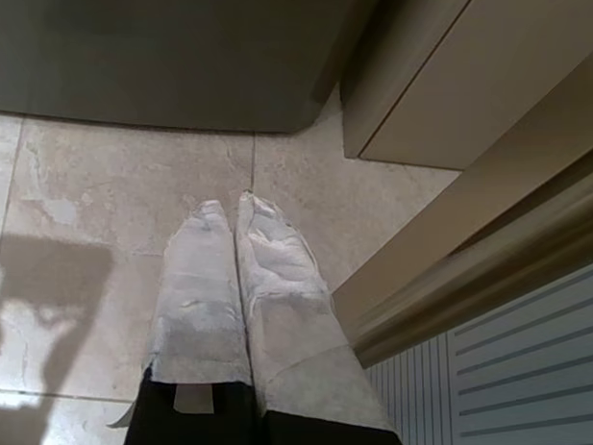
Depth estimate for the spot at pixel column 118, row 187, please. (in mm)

820 mm

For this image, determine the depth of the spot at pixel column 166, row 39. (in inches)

27.0 in

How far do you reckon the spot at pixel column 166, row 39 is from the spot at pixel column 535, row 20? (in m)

0.376 m

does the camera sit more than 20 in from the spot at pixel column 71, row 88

yep

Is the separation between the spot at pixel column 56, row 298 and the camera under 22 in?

nope

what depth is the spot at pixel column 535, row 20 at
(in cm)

66.9 cm

